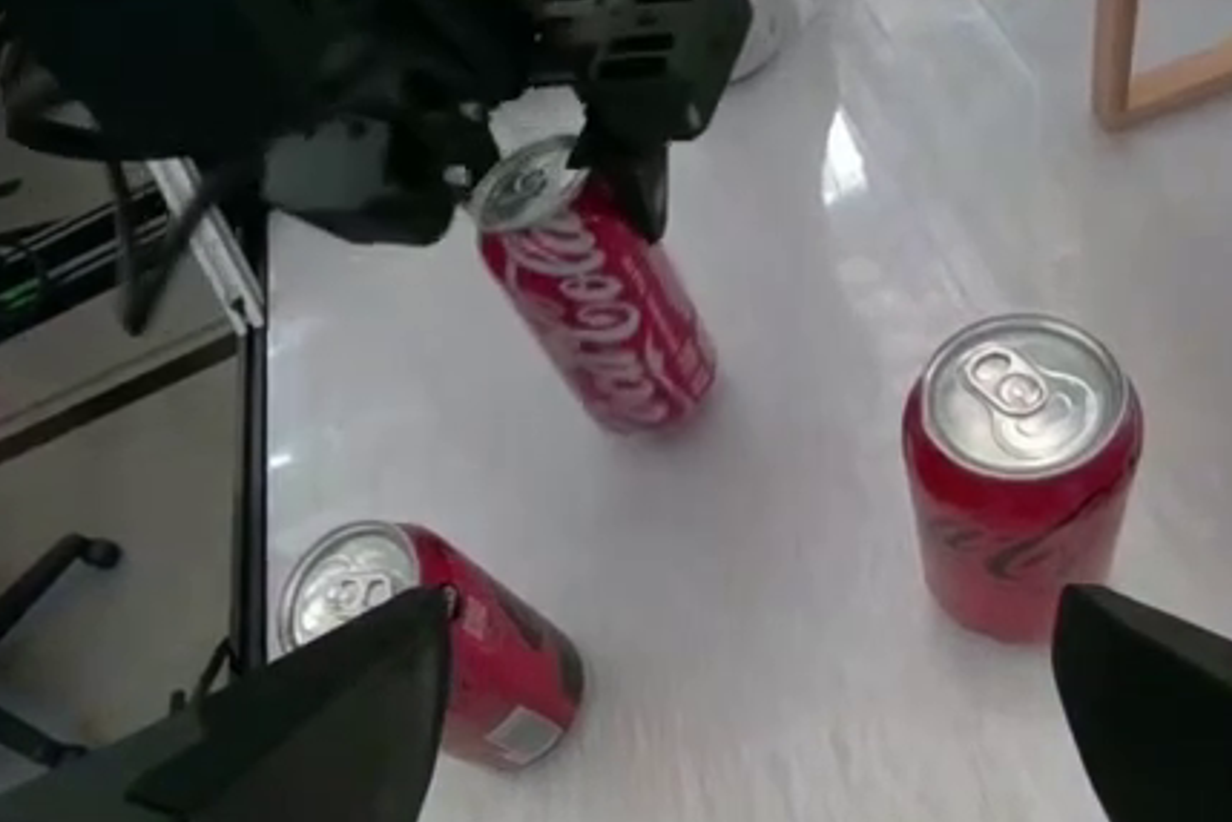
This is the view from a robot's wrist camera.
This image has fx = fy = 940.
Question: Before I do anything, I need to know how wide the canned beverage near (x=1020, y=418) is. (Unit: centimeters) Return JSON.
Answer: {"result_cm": 6.0}

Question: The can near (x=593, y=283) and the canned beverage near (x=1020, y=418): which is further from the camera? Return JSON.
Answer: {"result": "can"}

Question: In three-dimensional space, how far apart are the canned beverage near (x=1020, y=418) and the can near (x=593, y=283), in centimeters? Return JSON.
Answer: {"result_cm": 15.2}

